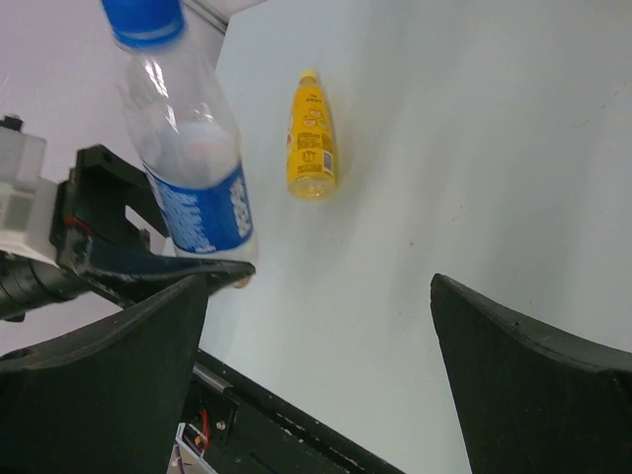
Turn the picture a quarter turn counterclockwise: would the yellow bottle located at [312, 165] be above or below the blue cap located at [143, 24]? Above
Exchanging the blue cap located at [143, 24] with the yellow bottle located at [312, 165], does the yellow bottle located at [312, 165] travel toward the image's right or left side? Left
